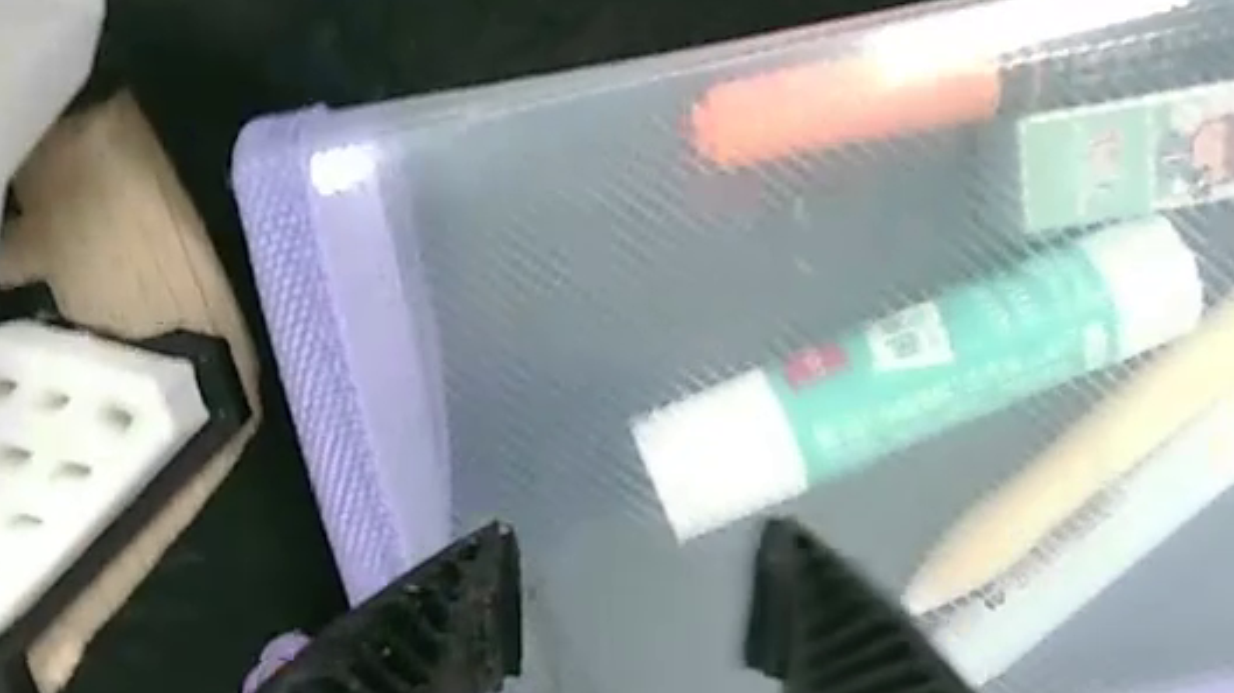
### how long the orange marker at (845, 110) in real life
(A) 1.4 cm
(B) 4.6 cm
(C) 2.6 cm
(B) 4.6 cm

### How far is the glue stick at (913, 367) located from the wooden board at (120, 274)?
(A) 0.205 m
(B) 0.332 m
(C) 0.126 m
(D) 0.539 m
(C) 0.126 m

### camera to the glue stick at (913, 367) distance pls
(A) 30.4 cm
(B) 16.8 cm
(B) 16.8 cm

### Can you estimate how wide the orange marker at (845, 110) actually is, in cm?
1.3 cm

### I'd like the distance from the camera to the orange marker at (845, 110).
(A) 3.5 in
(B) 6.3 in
(B) 6.3 in

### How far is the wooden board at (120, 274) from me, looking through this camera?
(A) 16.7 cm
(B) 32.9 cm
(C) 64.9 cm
(A) 16.7 cm

